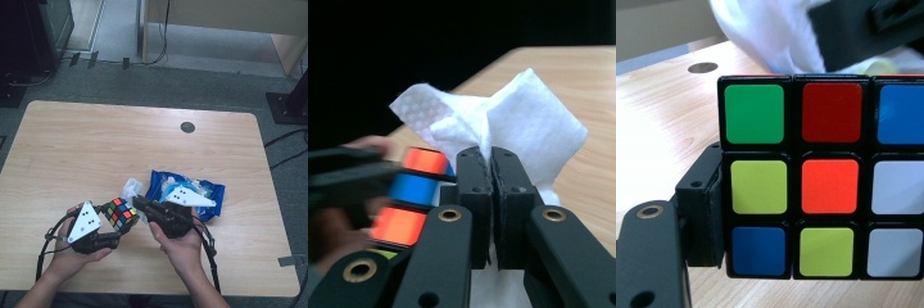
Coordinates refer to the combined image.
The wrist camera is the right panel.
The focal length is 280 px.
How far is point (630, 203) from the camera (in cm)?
22.7
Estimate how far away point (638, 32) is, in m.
1.473
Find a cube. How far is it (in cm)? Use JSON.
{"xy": [831, 186], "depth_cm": 8.1}
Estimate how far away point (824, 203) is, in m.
0.082
